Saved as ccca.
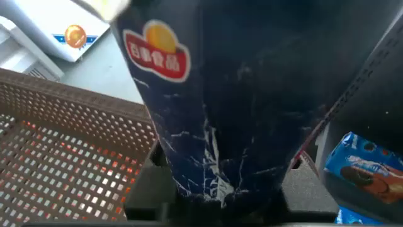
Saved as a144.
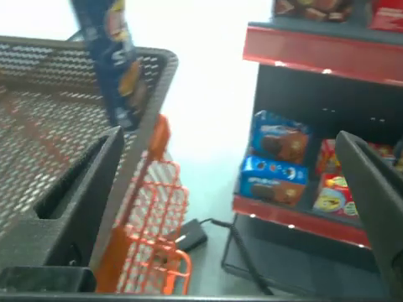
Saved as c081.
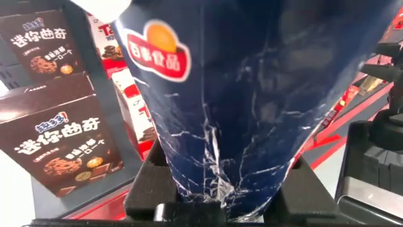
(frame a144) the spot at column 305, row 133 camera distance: 65.4 cm.
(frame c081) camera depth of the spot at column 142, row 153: 30.8 cm.
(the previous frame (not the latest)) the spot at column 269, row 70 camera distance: 71.3 cm.
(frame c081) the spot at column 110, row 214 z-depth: 29.2 cm.
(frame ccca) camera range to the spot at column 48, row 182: 26.0 cm.
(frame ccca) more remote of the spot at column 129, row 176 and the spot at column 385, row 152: The spot at column 385, row 152.
